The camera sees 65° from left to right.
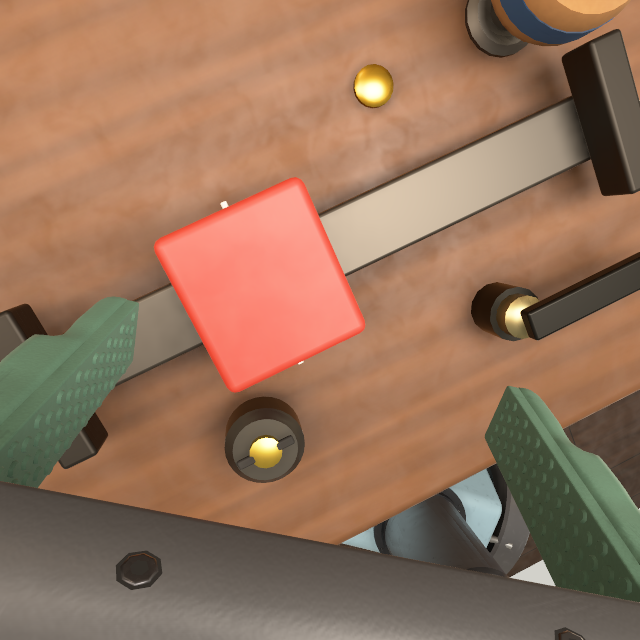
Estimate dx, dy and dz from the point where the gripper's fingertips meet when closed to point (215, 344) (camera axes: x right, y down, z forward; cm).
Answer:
(-7.8, 0.2, 22.2)

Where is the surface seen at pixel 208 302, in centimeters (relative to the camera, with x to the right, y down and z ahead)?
(-8.2, -1.3, 36.8)

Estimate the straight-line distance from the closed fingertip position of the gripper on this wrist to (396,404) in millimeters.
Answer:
375

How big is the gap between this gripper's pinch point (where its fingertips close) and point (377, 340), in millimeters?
349

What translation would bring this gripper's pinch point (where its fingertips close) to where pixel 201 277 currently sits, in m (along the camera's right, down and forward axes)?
(-0.086, -0.047, 0.212)

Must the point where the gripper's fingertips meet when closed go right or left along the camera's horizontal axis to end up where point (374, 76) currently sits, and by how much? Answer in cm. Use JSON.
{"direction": "right", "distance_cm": 4.8}

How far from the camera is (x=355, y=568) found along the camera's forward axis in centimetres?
6.1

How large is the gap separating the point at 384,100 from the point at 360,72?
1.24 inches

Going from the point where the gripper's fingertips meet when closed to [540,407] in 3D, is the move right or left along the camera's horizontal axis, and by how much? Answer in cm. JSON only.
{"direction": "right", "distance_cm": 6.2}

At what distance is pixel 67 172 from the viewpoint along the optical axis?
42.5 centimetres

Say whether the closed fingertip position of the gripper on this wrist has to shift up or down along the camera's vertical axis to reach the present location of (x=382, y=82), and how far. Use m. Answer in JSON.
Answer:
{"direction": "up", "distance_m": 0.226}

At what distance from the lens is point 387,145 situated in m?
0.46

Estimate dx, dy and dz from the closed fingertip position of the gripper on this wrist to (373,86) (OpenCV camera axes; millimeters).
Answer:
(47, -222, 292)

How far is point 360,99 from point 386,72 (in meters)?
0.03

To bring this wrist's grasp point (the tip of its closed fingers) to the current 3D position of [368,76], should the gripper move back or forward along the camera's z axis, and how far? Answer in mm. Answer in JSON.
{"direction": "forward", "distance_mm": 290}

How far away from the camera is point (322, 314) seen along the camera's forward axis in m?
0.38

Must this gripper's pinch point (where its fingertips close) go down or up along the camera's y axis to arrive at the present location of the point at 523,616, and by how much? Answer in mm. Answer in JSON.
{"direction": "down", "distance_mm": 20}

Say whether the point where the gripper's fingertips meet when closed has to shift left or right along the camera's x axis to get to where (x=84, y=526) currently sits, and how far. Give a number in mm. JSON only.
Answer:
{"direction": "left", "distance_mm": 27}

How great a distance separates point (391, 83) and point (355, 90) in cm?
3.3

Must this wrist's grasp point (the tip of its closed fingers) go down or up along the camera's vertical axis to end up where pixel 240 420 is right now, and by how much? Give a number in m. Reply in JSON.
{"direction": "down", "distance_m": 0.070}
